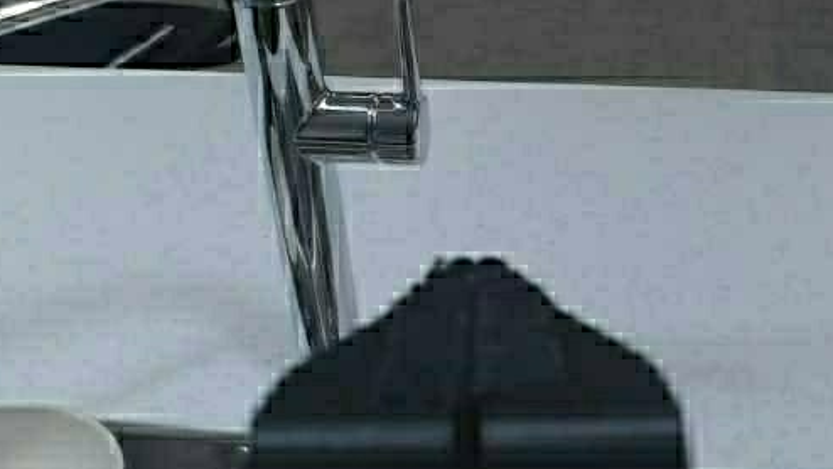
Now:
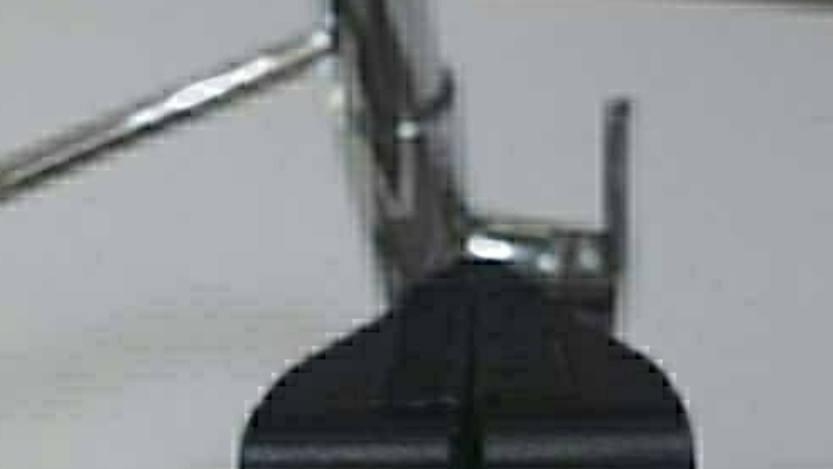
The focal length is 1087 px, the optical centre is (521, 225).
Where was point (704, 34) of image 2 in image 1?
[511, 106]
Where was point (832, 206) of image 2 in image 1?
[608, 198]
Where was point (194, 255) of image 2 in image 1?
[112, 261]
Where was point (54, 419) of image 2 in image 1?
[0, 367]
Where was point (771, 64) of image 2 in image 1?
[563, 121]
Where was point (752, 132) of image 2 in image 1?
[549, 160]
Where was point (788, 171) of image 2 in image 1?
[575, 180]
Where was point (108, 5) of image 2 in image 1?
[30, 116]
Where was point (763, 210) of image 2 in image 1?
[557, 203]
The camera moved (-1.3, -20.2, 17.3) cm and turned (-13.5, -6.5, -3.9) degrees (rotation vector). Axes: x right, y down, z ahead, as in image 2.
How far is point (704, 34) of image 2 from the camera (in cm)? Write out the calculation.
In image 1: (511, 106)
Lens distortion: small
With the camera's turn undone = (511, 106) rotated by (13.5, 6.5, 3.9) degrees = (656, -163)
Disparity in y = -163 − 34 = -197 px
Pixels from centre = -163 − 225 = -388 px
Depth = (focal length × move down − pixels from centre × move ahead) / disparity = (1087 × (-20.2) − (-388) × 17.3) / (-197) = (-21957.4 − (-6712.4)) / (-197) = -15245 / (-197) = 77.4 cm
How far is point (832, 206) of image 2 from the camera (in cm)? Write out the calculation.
In image 1: (608, 198)
Lens distortion: small
With the camera's turn undone = (608, 198) rotated by (13.5, 6.5, 3.9) degrees = (750, -57)
Disparity in y = -57 − 206 = -263 px
Pixels from centre = -57 − 225 = -282 px
Depth = (focal length × move down − pixels from centre × move ahead) / disparity = (1087 × (-20.2) − (-282) × 17.3) / (-263) = (-21957.4 − (-4878.6)) / (-263) = -17078.8 / (-263) = 64.9 cm
